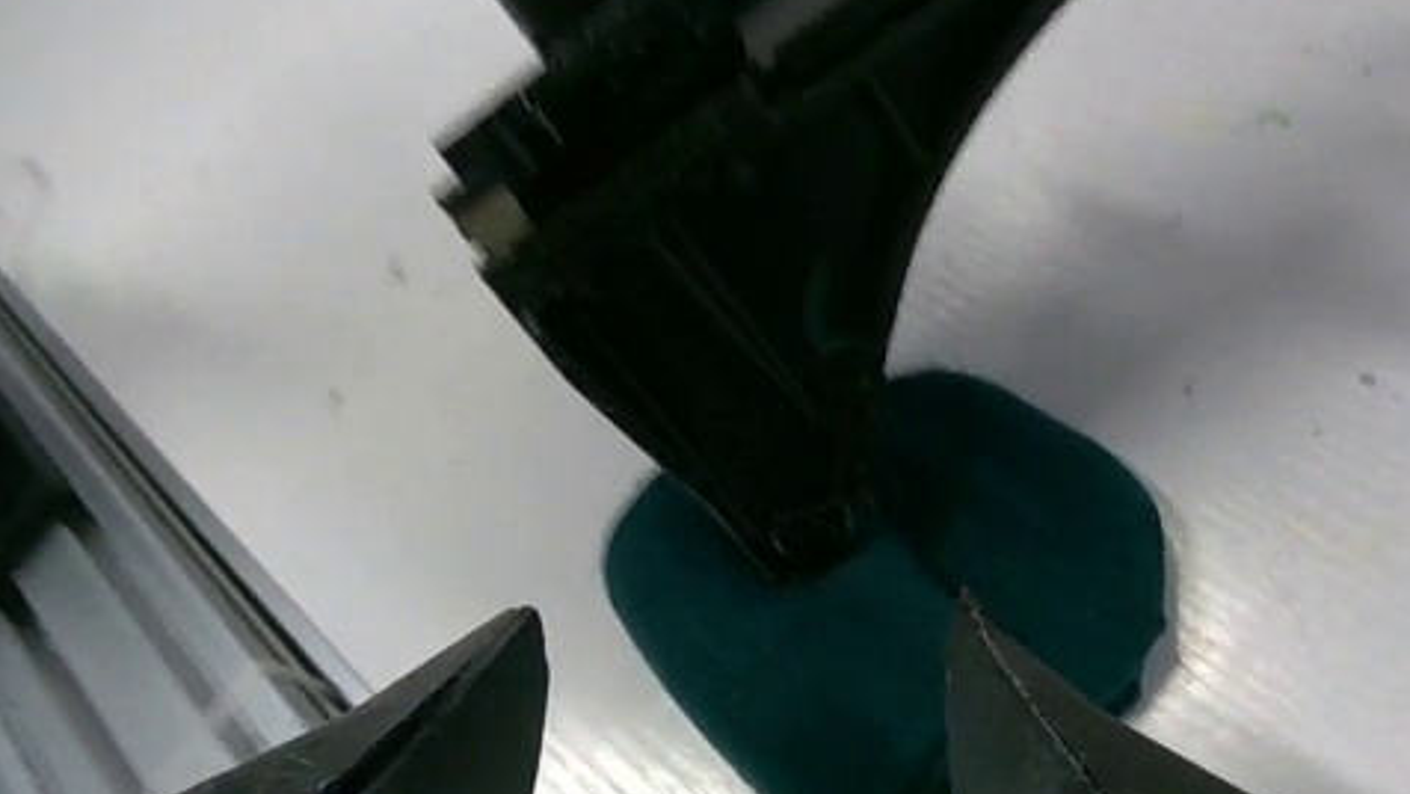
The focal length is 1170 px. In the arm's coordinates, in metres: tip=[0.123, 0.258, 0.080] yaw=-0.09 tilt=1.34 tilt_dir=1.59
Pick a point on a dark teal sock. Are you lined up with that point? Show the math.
Dark teal sock: pixel (810, 682)
Going straight down, the gripper lands at: (872, 731)
Offset right in the picture ≈ -0.011 m
Offset up in the picture ≈ 0.009 m
Picture right, in the arm's axes = (cos(yaw), sin(yaw)) = (cos(-0.09), sin(-0.09)) = (0.996, -0.090)
Picture up, in the arm's axes = (-sin(yaw), cos(yaw)) = (0.090, 0.996)
Move = offset right × picture right + offset up × picture up = -0.011 × (0.996, -0.090) + 0.009 × (0.090, 0.996) = (-0.010, 0.010) m
Target = tip + move = (0.123, 0.258) + (-0.010, 0.010) = (0.113, 0.268) m
Length of the move = √((-0.010)² + 0.010²) = 0.014 m
Lined up (within 0.02 m)? 0.014 < 0.02, so yes
